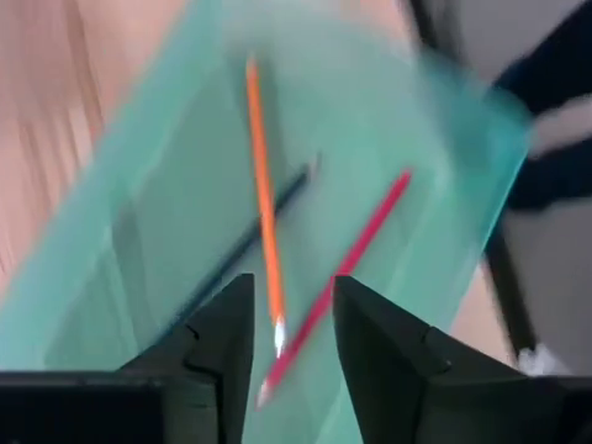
From the camera's viewpoint, the farther of the spot at (421,51) and the spot at (133,36) is the spot at (421,51).
Of the teal tray @ (175,211) and the spot at (500,371), nearest the camera position is the spot at (500,371).
Measured in 3D, the distance from the teal tray @ (175,211) to the spot at (421,51) is 208 mm.
